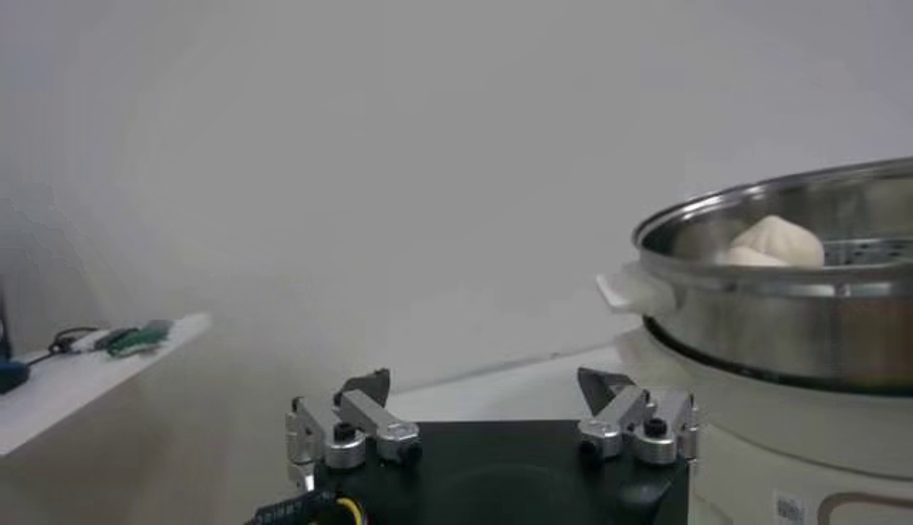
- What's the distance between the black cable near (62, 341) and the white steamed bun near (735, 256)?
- The 3D distance between the black cable near (62, 341) and the white steamed bun near (735, 256) comes to 732 mm.
